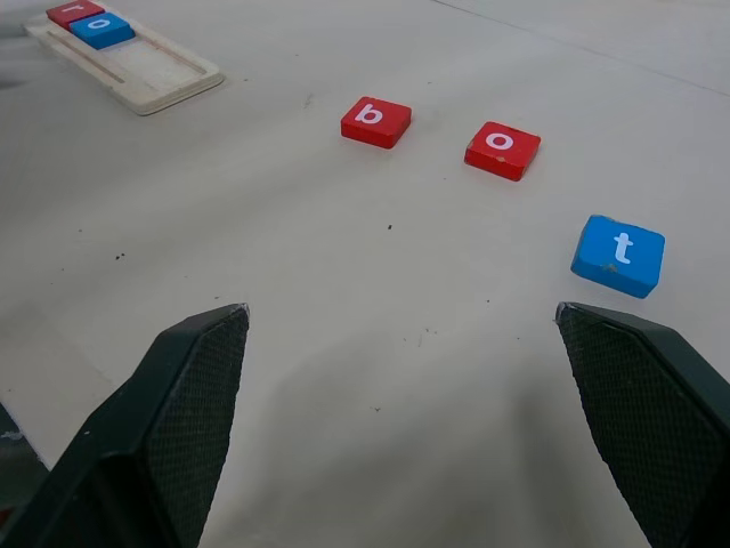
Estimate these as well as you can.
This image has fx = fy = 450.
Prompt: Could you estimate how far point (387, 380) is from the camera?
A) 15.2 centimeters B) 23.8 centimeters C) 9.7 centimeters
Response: A) 15.2 centimeters

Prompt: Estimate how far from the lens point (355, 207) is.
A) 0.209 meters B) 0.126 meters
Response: A) 0.209 meters

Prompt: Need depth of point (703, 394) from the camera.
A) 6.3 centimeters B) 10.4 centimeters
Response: A) 6.3 centimeters

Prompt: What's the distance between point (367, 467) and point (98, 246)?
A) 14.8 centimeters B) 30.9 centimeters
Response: A) 14.8 centimeters

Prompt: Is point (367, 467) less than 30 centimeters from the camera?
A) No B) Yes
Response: B) Yes

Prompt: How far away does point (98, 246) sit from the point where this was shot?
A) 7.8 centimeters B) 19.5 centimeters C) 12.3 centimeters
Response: B) 19.5 centimeters

